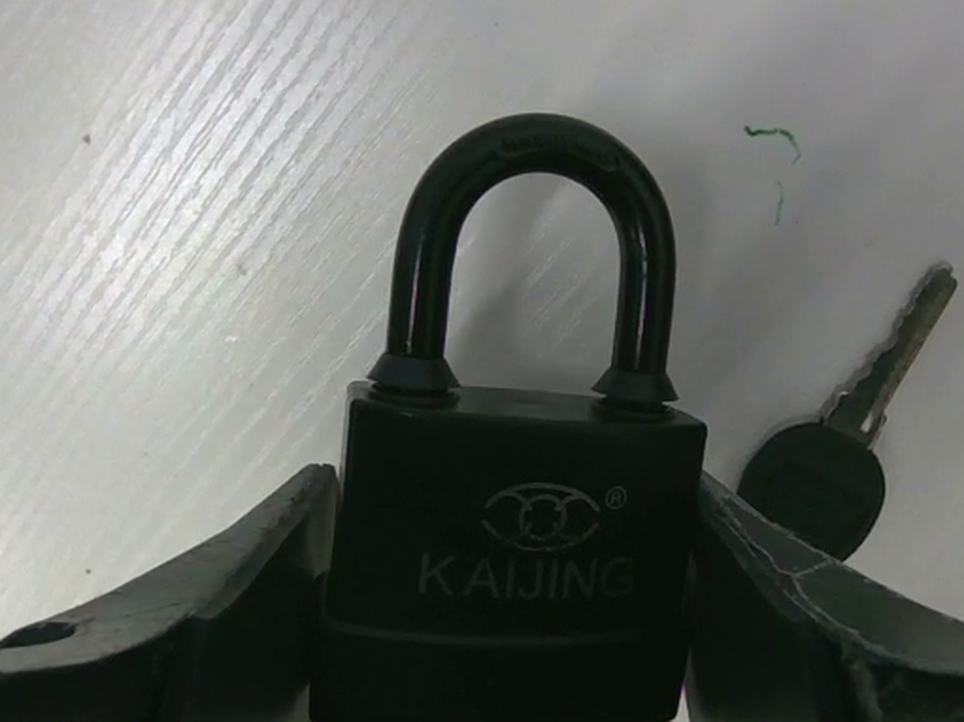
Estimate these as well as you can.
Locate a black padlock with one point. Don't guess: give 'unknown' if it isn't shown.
(510, 564)

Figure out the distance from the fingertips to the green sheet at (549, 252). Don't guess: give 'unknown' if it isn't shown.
unknown

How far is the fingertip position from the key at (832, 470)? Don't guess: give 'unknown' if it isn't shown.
Around 0.065 metres.

